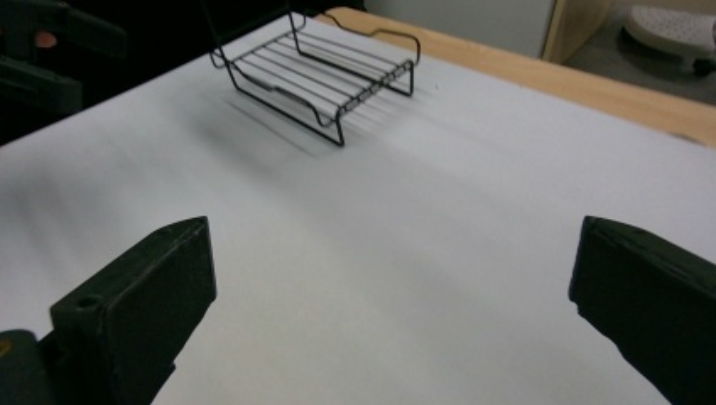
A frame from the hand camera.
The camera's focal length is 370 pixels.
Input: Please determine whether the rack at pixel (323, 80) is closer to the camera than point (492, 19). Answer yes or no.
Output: Yes.
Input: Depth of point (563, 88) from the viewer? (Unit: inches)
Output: 15.9 in.
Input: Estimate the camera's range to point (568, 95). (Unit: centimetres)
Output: 39.3 cm.
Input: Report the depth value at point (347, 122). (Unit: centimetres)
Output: 38.6 cm.
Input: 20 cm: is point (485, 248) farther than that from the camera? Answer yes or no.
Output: Yes.
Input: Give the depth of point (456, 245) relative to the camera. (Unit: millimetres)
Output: 268 mm.
